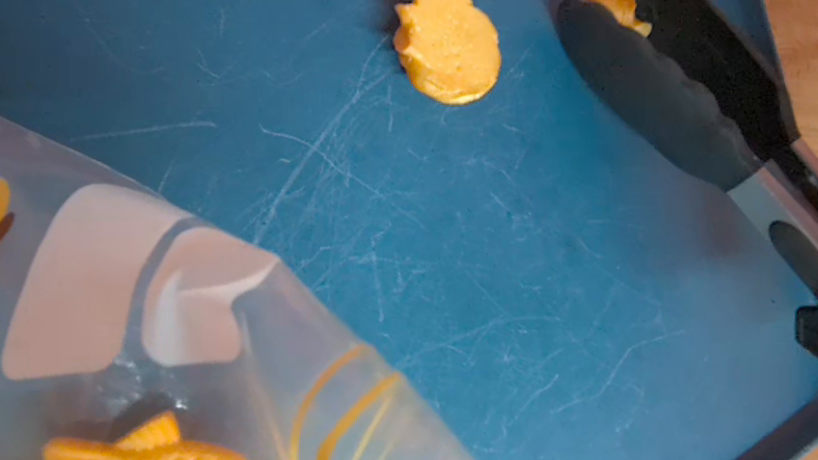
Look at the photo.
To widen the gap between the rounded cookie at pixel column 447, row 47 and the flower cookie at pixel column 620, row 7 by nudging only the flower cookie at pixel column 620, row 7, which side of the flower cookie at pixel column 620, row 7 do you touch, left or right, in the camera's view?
Left.

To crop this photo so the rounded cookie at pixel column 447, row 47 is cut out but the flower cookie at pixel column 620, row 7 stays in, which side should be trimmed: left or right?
Left.

